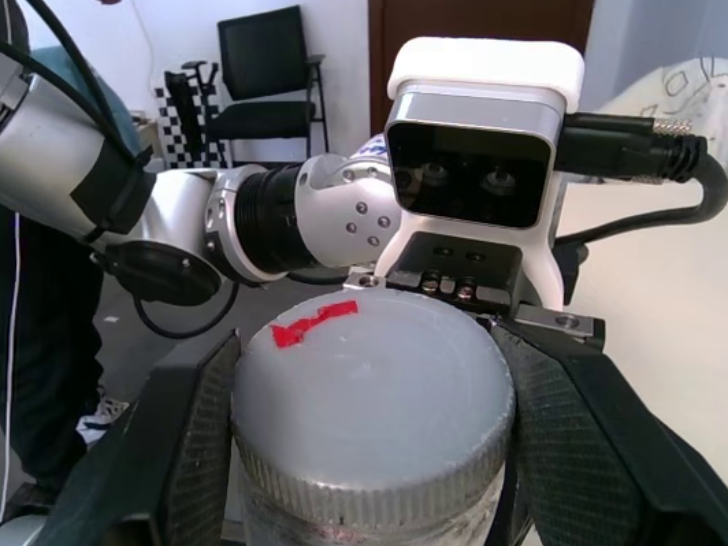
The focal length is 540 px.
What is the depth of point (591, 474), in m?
0.066
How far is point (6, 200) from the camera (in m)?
0.272
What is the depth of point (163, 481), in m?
0.060
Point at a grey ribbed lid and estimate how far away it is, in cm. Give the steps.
Location: (368, 394)
Edges: (233, 408), (513, 408)
Apparent span = 513 - 233 = 280 px
Physical span ≈ 4.5 cm
Distance = focal length * physical span / apparent span = 540 * 4.5 / 280 = 8.7 cm
